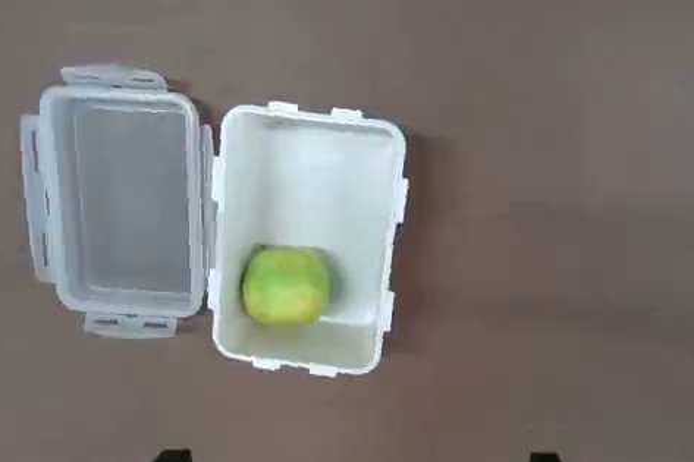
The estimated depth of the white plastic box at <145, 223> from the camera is 58 cm.
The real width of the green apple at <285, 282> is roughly 8 cm.
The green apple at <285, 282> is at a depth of 51 cm.
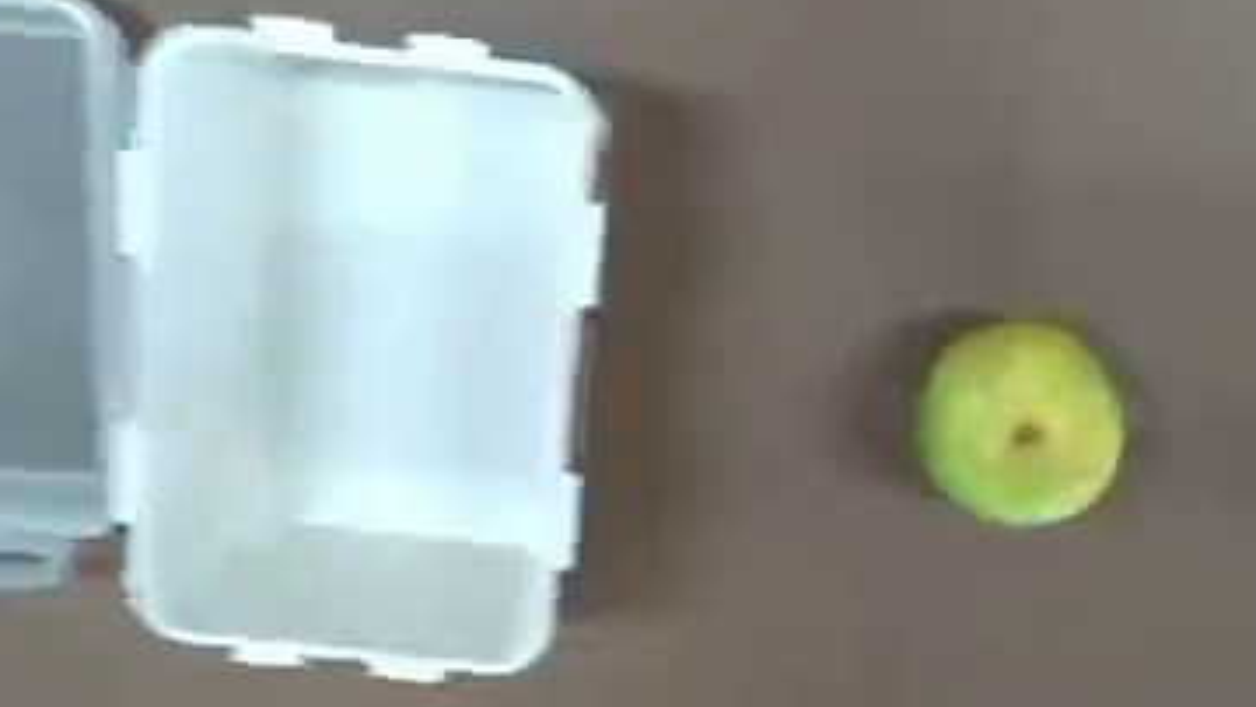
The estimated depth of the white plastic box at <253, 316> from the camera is 54 cm.
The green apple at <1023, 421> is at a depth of 51 cm.
